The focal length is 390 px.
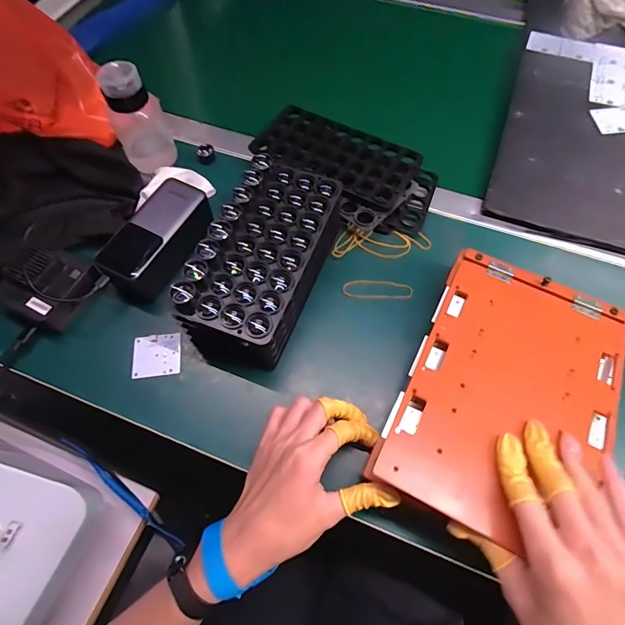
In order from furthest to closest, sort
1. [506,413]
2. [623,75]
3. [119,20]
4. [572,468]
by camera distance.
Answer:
1. [119,20]
2. [623,75]
3. [506,413]
4. [572,468]

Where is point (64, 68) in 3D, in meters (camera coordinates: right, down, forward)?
(-0.281, -0.276, 0.441)

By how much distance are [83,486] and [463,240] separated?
0.534m

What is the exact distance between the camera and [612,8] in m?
0.552

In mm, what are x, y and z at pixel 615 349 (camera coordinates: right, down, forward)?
(271, 33, 349)

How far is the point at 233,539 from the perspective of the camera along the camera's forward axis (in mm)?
296

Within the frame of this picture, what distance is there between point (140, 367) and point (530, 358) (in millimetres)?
366

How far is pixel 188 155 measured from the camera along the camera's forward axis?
19.82 inches

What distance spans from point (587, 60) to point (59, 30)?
675 millimetres

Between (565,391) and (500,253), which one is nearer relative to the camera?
(565,391)

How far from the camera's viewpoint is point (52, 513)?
1.385 feet

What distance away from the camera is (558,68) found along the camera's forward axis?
542mm

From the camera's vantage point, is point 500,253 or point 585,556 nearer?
point 585,556

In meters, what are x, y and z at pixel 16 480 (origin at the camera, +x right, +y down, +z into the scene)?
(-0.309, 0.175, 0.406)

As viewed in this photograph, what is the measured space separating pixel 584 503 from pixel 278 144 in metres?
0.459

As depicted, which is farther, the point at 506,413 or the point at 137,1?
the point at 137,1

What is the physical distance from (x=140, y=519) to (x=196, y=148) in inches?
19.65

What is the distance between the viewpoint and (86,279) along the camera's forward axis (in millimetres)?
391

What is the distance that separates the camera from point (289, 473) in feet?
0.977

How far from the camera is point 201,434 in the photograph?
371 millimetres

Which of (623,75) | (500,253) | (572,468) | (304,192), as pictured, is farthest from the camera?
(623,75)

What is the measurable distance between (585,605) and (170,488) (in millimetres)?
488

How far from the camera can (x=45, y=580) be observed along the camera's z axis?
1.363 feet
